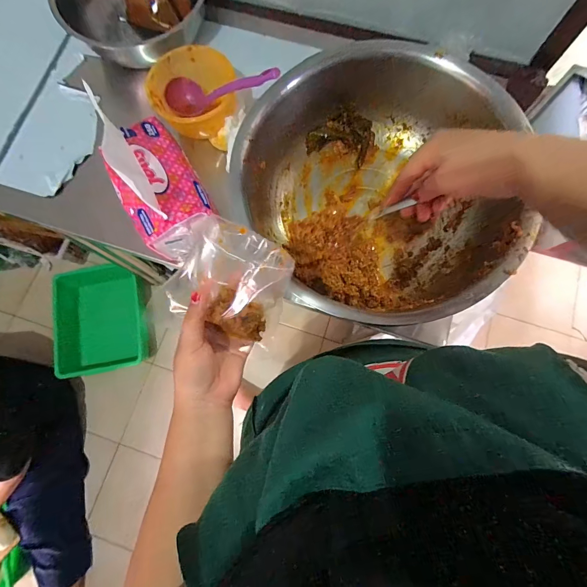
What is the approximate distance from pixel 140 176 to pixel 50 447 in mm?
1117

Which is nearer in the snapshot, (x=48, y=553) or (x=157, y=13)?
(x=157, y=13)

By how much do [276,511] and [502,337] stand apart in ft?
4.55

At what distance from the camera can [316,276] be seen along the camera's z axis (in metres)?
0.48

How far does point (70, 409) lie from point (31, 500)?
0.914ft

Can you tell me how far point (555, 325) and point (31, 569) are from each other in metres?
2.06

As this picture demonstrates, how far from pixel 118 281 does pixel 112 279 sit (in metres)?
0.03

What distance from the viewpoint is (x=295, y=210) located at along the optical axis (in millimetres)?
543

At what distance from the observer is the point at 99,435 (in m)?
1.22

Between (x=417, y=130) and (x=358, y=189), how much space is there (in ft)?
0.44

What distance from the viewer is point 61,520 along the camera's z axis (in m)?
1.09

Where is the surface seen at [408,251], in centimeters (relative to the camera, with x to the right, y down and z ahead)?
(18.5, -6.7, 52.8)

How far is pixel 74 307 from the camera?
126.4cm

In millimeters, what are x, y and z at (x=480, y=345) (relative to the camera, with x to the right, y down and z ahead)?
(745, 209, 1311)

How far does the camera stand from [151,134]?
19.23 inches

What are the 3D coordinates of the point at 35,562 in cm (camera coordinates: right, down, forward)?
(-79.3, 82.6, 101.1)

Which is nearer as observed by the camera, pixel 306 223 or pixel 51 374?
pixel 306 223

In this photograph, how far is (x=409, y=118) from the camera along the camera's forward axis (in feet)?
1.75

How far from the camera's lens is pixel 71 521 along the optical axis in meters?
1.11

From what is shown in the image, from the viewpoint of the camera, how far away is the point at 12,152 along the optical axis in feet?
1.87

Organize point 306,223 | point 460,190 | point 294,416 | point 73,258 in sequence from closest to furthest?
point 294,416 → point 460,190 → point 306,223 → point 73,258

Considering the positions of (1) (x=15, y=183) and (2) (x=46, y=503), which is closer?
(1) (x=15, y=183)

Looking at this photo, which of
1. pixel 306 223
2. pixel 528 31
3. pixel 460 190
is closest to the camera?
pixel 460 190
